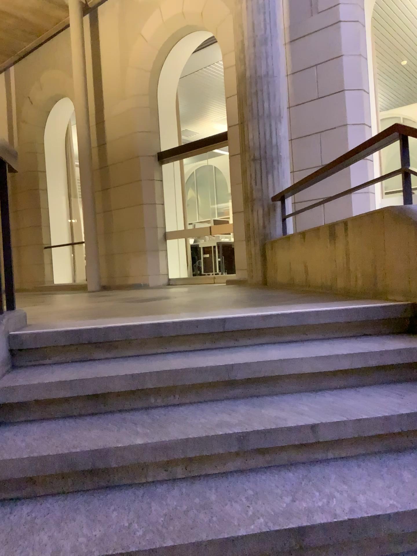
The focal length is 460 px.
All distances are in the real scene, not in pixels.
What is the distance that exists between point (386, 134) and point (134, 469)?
2.35 meters

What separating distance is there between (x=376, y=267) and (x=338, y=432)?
4.28 ft

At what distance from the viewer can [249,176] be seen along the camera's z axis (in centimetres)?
495

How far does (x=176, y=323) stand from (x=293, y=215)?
8.50 feet

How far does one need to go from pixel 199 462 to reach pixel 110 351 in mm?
715

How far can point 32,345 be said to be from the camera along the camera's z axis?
6.85 ft

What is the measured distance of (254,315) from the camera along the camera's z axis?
225cm

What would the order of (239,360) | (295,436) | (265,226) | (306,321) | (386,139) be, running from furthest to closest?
(265,226), (386,139), (306,321), (239,360), (295,436)

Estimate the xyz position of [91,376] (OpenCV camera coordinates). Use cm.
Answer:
(-46, 41, 183)

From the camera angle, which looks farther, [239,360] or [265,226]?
[265,226]

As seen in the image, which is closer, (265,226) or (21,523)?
(21,523)

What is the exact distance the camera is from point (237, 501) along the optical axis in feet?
4.44

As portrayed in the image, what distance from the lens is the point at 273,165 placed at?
4949 millimetres

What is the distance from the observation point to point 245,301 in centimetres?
272

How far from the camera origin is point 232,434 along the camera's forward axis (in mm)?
1555

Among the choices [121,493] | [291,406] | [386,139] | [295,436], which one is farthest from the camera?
[386,139]

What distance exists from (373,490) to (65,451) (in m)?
0.96

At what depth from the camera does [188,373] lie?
1858 millimetres

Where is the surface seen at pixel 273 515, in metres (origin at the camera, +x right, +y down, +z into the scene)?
(0.18, 0.67, 1.28)

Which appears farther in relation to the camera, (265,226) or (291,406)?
(265,226)

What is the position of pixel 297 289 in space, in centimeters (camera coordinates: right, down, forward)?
(75, 14, 386)

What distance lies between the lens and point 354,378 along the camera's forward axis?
1.98 meters

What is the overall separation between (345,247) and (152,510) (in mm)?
2203
